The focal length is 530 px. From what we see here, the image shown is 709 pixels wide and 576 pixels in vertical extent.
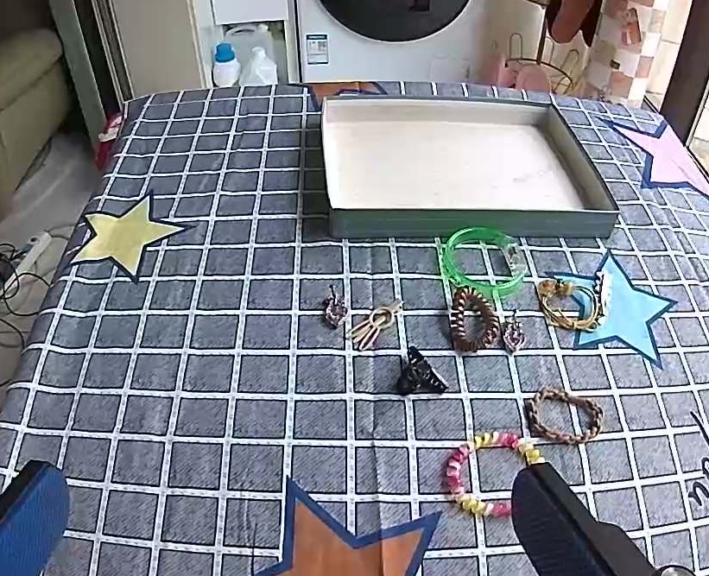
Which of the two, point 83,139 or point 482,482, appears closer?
point 482,482

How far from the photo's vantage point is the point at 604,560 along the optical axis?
0.08 meters

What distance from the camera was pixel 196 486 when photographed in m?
0.33

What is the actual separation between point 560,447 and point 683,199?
401 mm

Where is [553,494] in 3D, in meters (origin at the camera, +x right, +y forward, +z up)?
(0.041, 0.096, -0.040)

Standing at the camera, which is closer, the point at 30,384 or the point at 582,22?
the point at 30,384

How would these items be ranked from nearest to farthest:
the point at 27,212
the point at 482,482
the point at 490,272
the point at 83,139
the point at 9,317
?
the point at 482,482 → the point at 490,272 → the point at 9,317 → the point at 27,212 → the point at 83,139

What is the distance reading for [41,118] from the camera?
1207mm

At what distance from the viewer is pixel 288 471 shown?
0.34m

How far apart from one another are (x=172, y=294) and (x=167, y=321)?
0.03m

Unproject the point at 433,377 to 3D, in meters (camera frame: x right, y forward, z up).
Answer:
(0.060, 0.390, -0.066)

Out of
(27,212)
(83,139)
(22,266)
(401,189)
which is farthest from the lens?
(83,139)

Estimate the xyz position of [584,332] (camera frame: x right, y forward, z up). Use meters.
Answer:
(0.199, 0.430, -0.036)

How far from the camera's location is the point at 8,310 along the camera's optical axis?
3.625 feet

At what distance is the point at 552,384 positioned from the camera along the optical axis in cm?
39.6

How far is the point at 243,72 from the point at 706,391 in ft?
4.90

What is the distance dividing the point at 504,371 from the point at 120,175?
1.500ft

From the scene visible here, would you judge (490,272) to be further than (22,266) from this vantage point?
No

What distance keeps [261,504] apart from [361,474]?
0.07 metres

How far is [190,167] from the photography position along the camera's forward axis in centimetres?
57.0

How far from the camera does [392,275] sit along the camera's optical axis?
0.47 m

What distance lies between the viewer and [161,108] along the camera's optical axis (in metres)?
0.66

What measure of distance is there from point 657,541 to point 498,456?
143 mm
